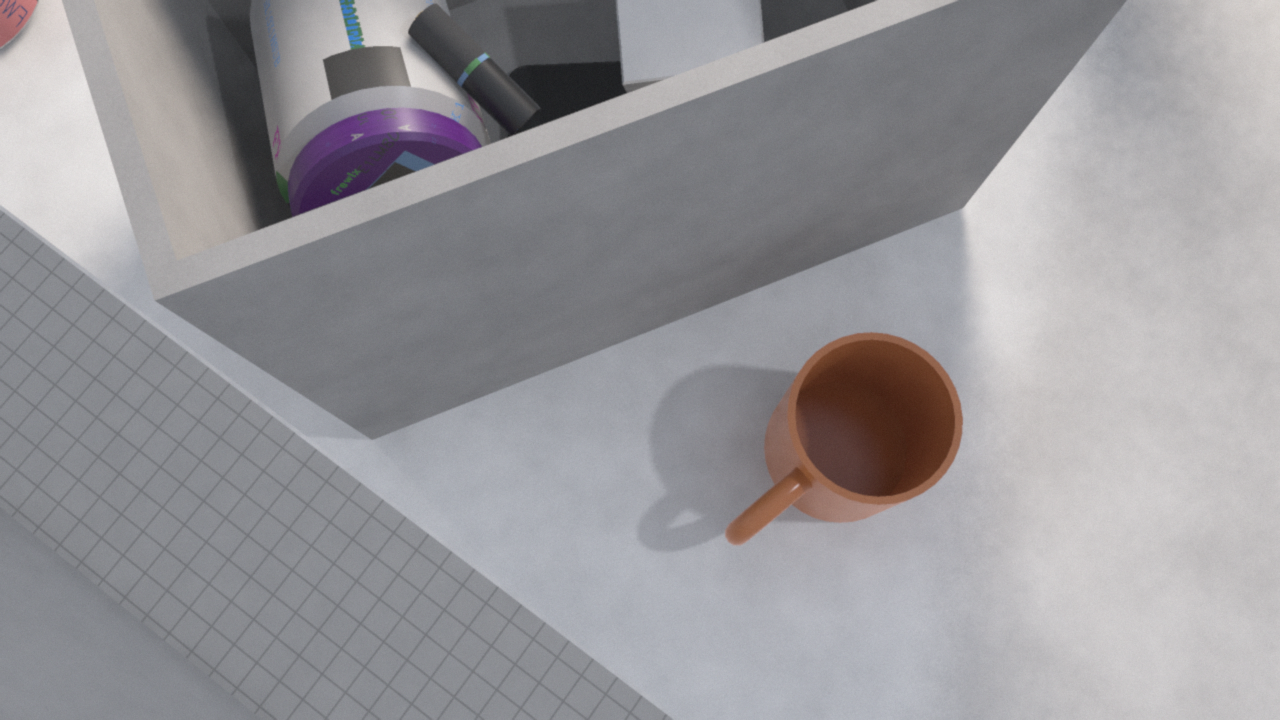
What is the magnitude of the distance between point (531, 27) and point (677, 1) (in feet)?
0.361

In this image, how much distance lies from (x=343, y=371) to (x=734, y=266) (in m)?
0.168

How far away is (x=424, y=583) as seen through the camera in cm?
121.3

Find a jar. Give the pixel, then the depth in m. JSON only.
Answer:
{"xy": [354, 97], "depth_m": 0.341}

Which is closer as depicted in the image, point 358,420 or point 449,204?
point 449,204

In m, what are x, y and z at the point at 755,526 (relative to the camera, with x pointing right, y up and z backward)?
(0.045, -0.064, -0.407)

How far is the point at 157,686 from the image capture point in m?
1.057

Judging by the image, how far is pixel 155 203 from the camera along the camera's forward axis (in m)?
0.273

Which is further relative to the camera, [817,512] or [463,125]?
[817,512]

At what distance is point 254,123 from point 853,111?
0.860ft

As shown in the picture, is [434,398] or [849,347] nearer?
[849,347]

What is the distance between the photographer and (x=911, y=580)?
18.30 inches

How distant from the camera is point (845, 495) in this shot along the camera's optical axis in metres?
0.394

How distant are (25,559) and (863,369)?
3.409 ft

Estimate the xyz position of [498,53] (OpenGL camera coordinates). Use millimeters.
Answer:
(-70, 152, -523)

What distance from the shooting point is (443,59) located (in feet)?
1.169

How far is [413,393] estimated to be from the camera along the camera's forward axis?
17.16 inches

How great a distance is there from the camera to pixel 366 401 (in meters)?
0.420
